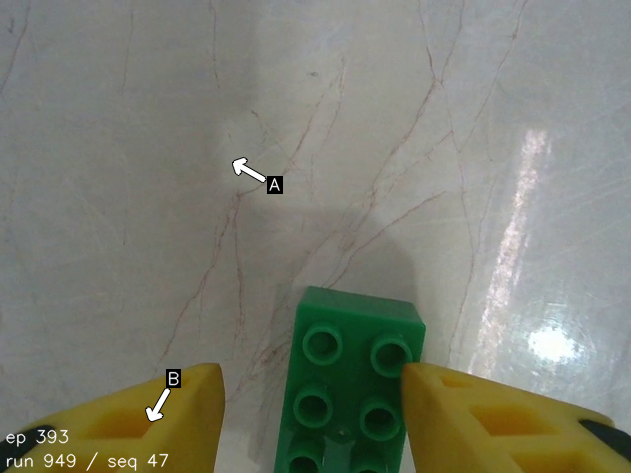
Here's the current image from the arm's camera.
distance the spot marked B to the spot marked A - 6.9 cm.
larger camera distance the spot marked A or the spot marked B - The spot marked A.
